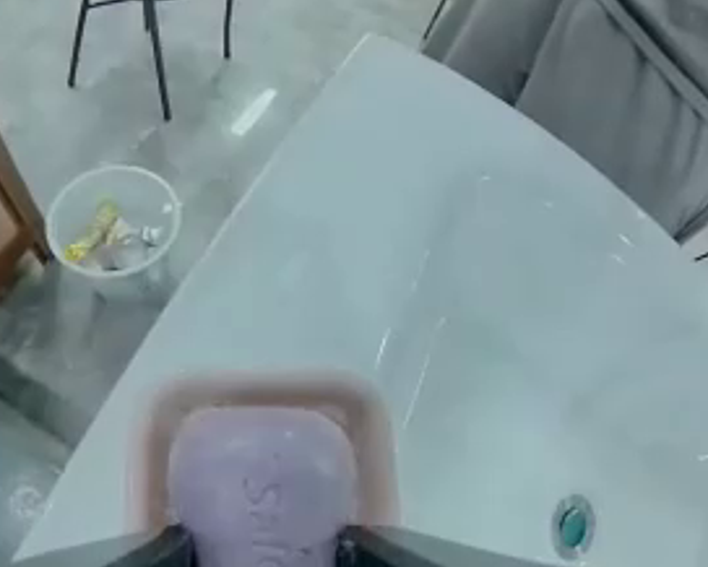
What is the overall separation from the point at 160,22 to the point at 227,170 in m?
0.908

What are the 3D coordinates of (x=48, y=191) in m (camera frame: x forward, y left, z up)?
(0.918, 0.864, 0.300)

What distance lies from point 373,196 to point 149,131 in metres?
1.229

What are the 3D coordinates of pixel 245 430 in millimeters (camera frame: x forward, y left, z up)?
(88, 26, -36)

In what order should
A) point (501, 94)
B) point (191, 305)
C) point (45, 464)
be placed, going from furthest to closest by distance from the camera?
point (45, 464) → point (501, 94) → point (191, 305)

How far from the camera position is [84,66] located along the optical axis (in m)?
1.170

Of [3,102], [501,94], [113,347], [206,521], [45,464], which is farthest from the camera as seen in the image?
[3,102]

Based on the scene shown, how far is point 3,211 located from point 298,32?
146.8 cm

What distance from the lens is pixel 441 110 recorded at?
251mm

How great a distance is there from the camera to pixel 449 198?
219 mm

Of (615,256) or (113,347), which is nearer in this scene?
(615,256)

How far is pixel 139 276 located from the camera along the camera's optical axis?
2.363 feet

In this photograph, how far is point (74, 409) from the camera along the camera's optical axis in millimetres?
711

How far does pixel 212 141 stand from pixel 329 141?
1151 millimetres

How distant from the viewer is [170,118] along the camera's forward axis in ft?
3.874

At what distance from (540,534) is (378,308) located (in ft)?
0.893

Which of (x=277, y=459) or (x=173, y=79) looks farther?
(x=173, y=79)

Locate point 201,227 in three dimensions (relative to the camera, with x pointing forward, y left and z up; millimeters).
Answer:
(1045, 419, 166)

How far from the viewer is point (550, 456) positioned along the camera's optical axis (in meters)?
0.318

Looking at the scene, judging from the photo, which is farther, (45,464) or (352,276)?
(45,464)

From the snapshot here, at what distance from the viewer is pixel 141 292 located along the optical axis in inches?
32.56

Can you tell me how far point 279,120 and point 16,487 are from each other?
1314 mm

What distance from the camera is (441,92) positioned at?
0.260 metres
